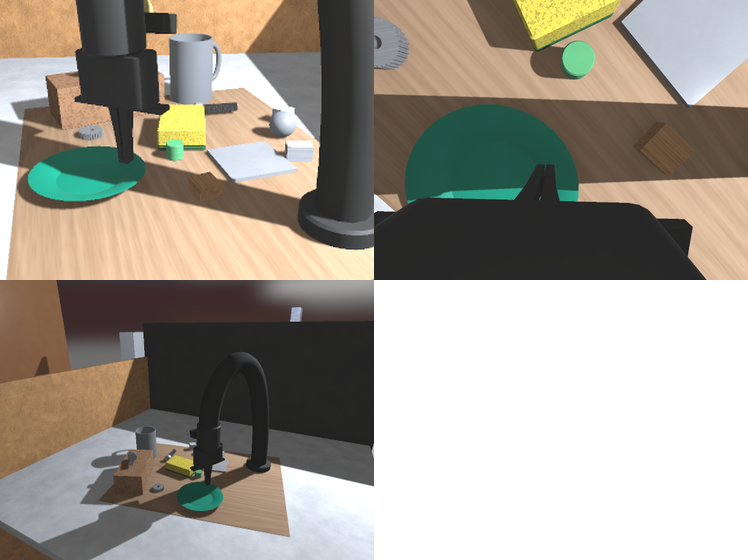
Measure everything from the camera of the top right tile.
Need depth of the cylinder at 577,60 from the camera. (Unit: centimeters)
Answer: 14.3 centimeters
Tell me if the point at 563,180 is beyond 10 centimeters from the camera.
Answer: yes
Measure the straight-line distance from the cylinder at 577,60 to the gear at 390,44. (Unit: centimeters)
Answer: 14.0 centimeters
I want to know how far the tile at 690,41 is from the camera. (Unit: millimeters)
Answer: 159 millimeters
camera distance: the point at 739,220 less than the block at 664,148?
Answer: no
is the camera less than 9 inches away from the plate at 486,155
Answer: yes
